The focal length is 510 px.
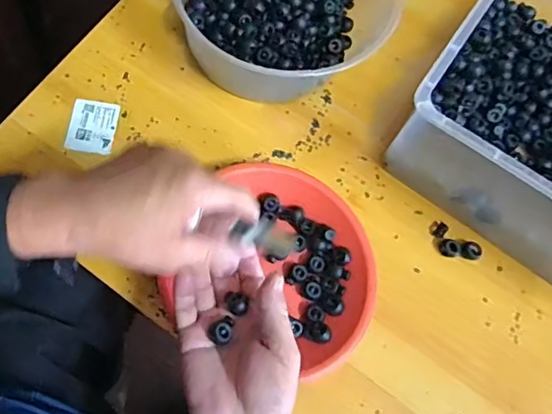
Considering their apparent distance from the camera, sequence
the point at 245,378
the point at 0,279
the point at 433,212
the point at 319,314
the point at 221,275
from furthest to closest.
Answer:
the point at 433,212 > the point at 319,314 > the point at 221,275 > the point at 245,378 > the point at 0,279

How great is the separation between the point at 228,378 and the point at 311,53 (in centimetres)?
34.2

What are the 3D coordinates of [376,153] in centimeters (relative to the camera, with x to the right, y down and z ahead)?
(10.1, -6.0, 57.3)

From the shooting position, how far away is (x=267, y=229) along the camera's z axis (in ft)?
1.69

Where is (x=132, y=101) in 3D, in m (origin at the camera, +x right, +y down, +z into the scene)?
(-0.156, -0.115, 0.530)

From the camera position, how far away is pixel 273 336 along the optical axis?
1.281 ft

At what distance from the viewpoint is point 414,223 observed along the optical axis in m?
0.56

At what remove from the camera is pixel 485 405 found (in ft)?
1.73

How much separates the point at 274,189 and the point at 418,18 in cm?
28.7

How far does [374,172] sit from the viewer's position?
0.57 metres

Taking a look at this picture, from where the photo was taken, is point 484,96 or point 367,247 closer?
point 367,247

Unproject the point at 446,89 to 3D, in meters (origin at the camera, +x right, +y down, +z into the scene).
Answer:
(0.163, -0.120, 0.546)

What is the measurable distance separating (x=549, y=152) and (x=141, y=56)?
0.44 metres

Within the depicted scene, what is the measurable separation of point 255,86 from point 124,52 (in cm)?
15.3

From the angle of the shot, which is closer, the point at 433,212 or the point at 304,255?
the point at 304,255

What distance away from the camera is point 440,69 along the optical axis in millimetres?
450

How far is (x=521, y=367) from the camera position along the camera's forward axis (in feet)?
1.78

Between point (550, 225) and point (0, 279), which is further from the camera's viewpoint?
point (550, 225)

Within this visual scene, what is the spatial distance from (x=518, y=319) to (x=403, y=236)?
12.1 centimetres

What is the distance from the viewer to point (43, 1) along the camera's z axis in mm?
600

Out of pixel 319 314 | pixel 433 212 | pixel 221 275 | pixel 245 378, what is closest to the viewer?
pixel 245 378

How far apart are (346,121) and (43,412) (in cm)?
41.0

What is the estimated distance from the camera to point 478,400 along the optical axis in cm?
52.7
